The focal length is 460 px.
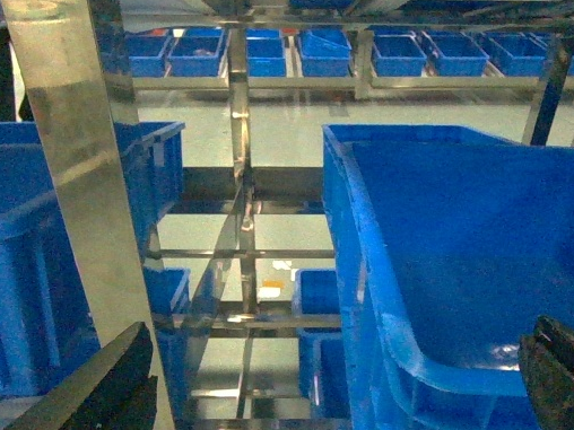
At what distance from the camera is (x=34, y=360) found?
40.1cm

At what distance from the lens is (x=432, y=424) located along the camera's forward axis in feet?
0.65

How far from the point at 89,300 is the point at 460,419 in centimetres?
21.4

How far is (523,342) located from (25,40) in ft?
0.72

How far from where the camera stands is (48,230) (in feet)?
1.31

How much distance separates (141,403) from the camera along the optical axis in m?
0.09

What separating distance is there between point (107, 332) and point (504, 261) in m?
0.54

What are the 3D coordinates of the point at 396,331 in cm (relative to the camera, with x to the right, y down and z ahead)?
(5.3, 5.7, 22.2)

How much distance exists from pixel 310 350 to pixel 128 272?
28.00 inches

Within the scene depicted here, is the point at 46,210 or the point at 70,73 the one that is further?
the point at 46,210

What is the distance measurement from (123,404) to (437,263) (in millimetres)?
591

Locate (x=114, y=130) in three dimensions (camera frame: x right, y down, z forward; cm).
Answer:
(-8.3, -4.1, 22.5)

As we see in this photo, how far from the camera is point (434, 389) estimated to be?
20.1 cm

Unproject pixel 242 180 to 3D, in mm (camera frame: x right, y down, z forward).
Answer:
(-97, -75, 1008)

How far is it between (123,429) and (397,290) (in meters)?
0.20

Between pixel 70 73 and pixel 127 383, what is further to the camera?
pixel 70 73

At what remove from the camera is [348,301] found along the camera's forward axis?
1.343 ft

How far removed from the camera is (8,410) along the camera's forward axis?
41.2 centimetres

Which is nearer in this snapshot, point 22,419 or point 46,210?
point 22,419

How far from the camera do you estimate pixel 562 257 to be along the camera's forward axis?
618mm

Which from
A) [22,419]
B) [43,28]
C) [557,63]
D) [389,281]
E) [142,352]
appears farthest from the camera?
[557,63]

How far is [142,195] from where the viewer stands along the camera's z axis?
26.5 cm

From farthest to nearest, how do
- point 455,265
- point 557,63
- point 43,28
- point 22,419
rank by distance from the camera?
1. point 557,63
2. point 455,265
3. point 43,28
4. point 22,419
